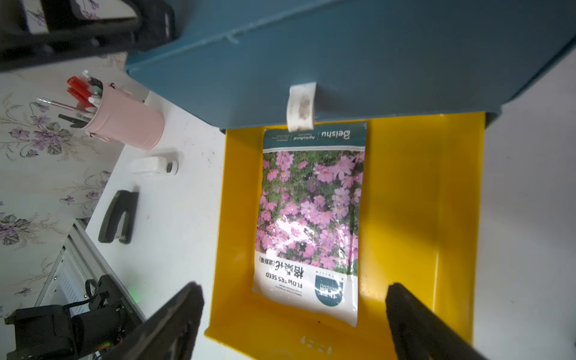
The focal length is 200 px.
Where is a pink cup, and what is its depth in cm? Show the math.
Location: (124, 120)
Edges: (117, 140), (137, 100)
Size in the image = √((137 − 117)² + (140 − 100)²) = 45 px
Physical size ≈ 8.6 cm
Distance = focal length × physical size / size in the image = 200 × 8.6 / 45 = 38.2 cm
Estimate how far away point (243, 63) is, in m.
0.090
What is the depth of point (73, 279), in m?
0.472
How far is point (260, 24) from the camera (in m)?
0.072
